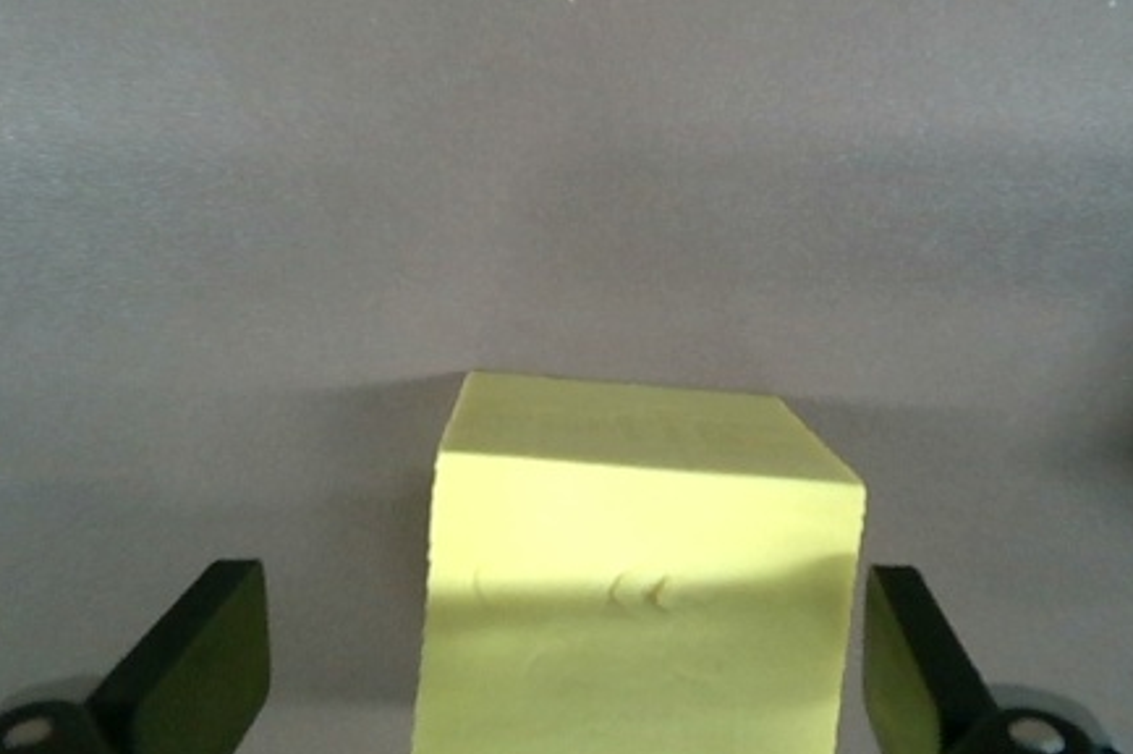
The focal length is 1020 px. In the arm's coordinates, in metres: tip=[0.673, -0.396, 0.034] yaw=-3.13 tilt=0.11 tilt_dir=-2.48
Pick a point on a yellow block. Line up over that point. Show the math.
Yellow block: pixel (647, 548)
Spot straight below the gripper: (564, 622)
Gap right in the image ≈ 0.011 m
Gap up in the image ≈ 0.019 m
Image right, in the arm's axes = (cos(yaw), sin(yaw)) = (cos(-3.13), sin(-3.13)) = (-1.000, -0.012)
Image up, in the arm's axes = (-sin(yaw), cos(yaw)) = (0.012, -1.000)
Move = gap right × image right + gap up × image up = 0.011 × (-1.000, -0.012) + 0.019 × (0.012, -1.000) = (-0.011, -0.019) m
New position = tip + move = (0.673, -0.396) + (-0.011, -0.019) = (0.662, -0.415) m
Distance to move = √((-0.011)² + (-0.019)²) = 0.022 m
Lined up before moving (within 0.02 m)? 0.022 ≥ 0.02, so no
